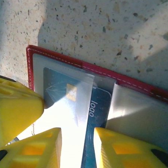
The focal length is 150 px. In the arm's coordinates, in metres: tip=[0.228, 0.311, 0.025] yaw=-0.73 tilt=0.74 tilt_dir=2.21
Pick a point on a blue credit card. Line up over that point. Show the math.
Blue credit card: at (99, 106)
Going straight down, the gripper lands at: (87, 127)
Offset right in the image ≈ 0.009 m
Offset up in the image ≈ 0.020 m
Image right, in the arm's axes = (cos(yaw), sin(yaw)) = (cos(-0.73), sin(-0.73)) = (0.745, -0.667)
Image up, in the arm's axes = (-sin(yaw), cos(yaw)) = (0.667, 0.745)
Move = offset right * image right + offset up * image up = 0.009 * (0.745, -0.667) + 0.020 * (0.667, 0.745) = (0.020, 0.009) m
New position = tip + move = (0.228, 0.311) + (0.020, 0.009) = (0.248, 0.320) m
Length of the move = sqrt(0.020^2 + 0.009^2) = 0.022 m
Lined up to begin with (within 0.02 m)? 0.022 >= 0.02, so no
